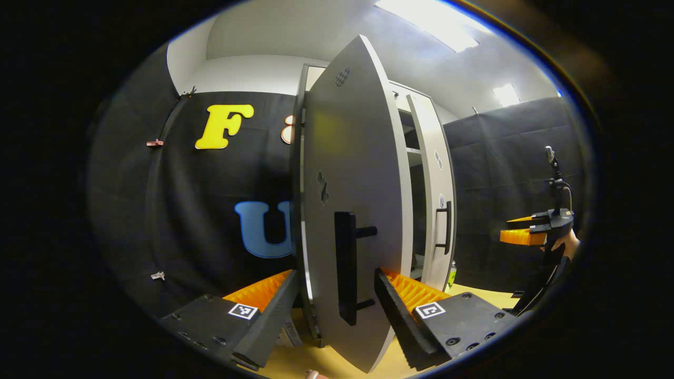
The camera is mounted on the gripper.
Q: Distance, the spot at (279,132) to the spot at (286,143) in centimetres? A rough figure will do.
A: 8 cm
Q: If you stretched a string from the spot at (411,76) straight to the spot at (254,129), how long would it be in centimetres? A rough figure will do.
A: 209 cm
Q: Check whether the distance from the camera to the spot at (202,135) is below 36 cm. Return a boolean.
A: false
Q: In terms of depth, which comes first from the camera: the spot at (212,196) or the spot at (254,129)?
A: the spot at (212,196)
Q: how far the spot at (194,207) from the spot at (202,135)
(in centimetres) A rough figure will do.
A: 38 cm
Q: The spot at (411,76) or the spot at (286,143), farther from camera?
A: the spot at (411,76)
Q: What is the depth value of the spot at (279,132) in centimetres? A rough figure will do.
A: 76 cm
